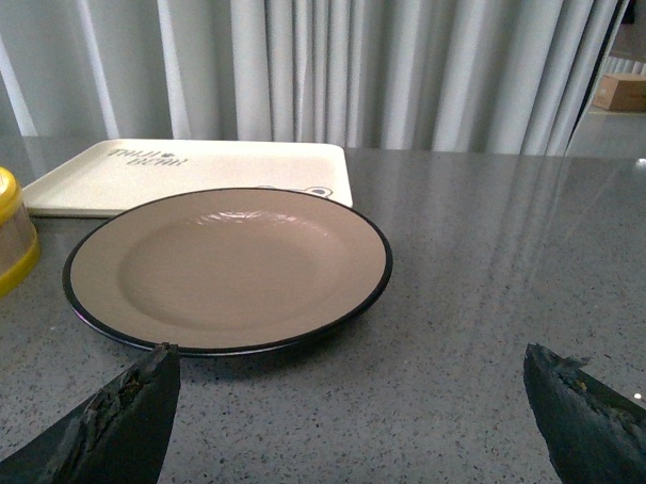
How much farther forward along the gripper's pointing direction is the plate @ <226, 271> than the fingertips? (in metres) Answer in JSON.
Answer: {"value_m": 0.214}
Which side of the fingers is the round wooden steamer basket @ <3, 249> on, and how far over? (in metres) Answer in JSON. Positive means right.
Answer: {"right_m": -0.249}
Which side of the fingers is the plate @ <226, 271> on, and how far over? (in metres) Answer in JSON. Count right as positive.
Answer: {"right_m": -0.074}
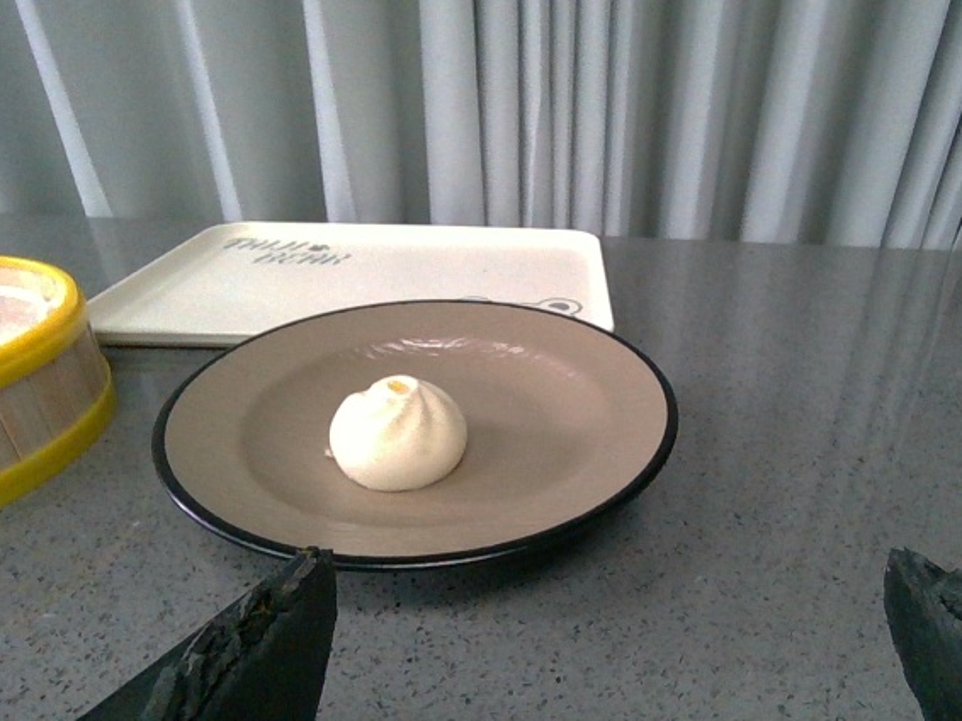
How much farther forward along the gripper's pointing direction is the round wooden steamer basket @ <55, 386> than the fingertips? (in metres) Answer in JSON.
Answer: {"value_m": 0.216}
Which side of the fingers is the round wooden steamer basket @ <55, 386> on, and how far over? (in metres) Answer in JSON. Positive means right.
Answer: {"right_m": -0.247}
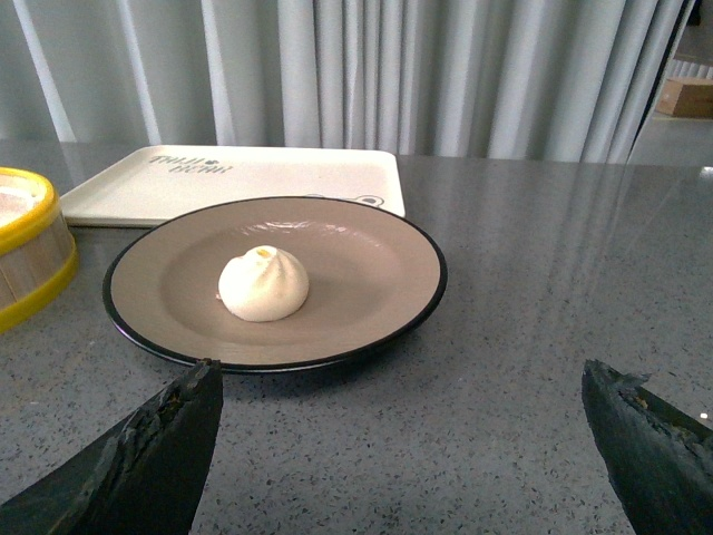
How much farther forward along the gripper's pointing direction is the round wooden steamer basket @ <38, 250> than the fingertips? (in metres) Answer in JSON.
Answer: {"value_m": 0.216}
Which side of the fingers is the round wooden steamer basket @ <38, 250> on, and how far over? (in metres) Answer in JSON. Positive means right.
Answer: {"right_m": -0.247}
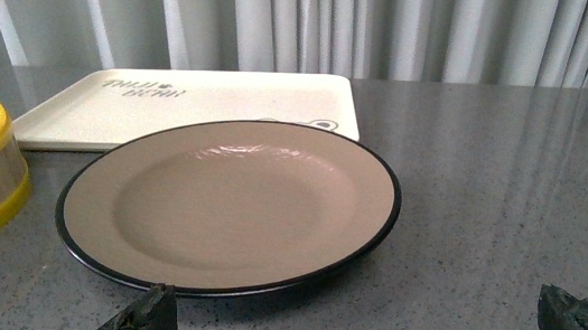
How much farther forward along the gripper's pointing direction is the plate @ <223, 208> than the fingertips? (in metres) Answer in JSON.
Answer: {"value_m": 0.213}
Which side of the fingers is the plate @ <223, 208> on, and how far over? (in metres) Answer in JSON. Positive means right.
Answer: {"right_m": -0.076}
